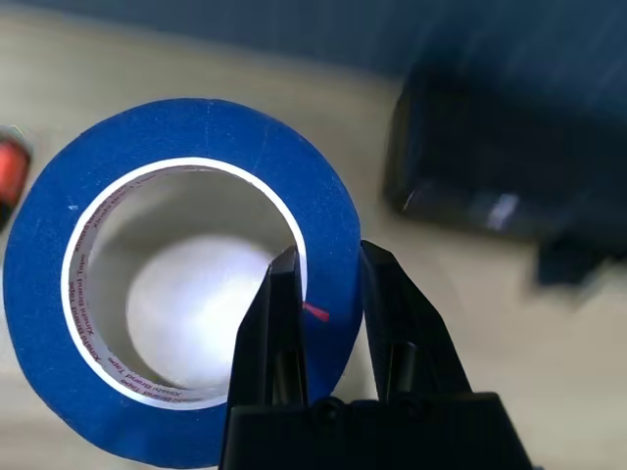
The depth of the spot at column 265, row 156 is 131 mm.
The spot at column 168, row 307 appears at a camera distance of 186 mm.
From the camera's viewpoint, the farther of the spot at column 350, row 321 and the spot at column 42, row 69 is the spot at column 42, row 69.
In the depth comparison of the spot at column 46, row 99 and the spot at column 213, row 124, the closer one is the spot at column 213, row 124.
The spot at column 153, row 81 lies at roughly 217 mm from the camera.
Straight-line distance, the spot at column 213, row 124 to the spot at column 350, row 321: 81 mm.
